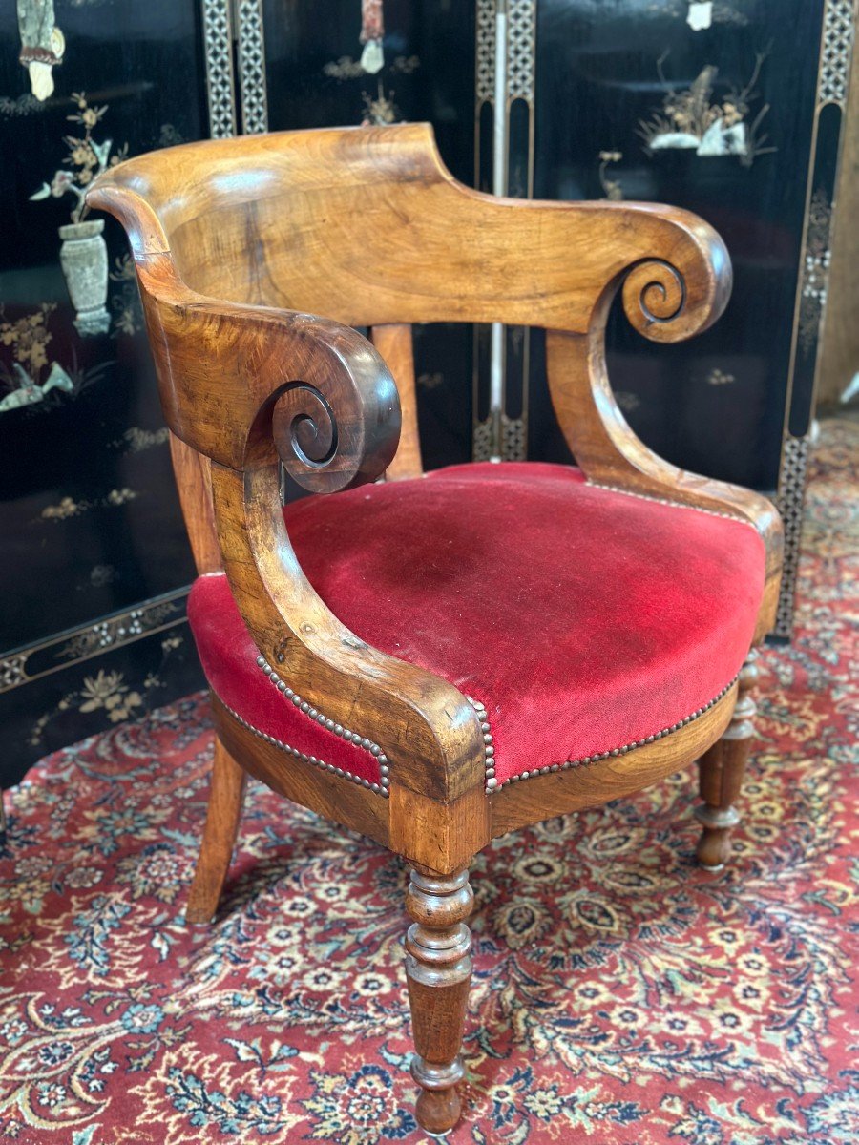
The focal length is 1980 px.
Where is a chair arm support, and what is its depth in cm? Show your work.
Pixel: (605, 419)
Edges: (622, 275), (756, 639)
Span in pixels = √((756 - 622)² + (639 - 275)²) = 388 px
Real span ≈ 39.9 cm
Distance from the camera = focal length × real span / span in pixels = 1980 × 39.9 / 388 = 203.6 cm
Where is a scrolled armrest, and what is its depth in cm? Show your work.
Pixel: (270, 385)
Edges: (144, 311), (391, 453)
Span in pixels = √((391 - 144)² + (453 - 311)²) = 285 px
Real span ≈ 23.3 cm
Distance from the camera = focal length × real span / span in pixels = 1980 × 23.3 / 285 = 161.9 cm
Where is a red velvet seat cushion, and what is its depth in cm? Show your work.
Pixel: (513, 609)
Edges: (188, 609), (756, 605)
Span in pixels = √((756 - 188)² + (609 - 605)²) = 568 px
Real span ≈ 51.9 cm
Distance from the camera = focal length × real span / span in pixels = 1980 × 51.9 / 568 = 180.9 cm
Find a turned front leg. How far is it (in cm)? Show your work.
Pixel: (437, 989)
Edges: (437, 1132), (440, 875)
Span in pixels = √((440 - 437)² + (1132 - 875)²) = 257 px
Real span ≈ 22.9 cm
Distance from the camera = focal length × real span / span in pixels = 1980 × 22.9 / 257 = 176.4 cm
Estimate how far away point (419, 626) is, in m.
1.744
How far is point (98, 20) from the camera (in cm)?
225.4
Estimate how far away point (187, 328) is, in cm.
168.2
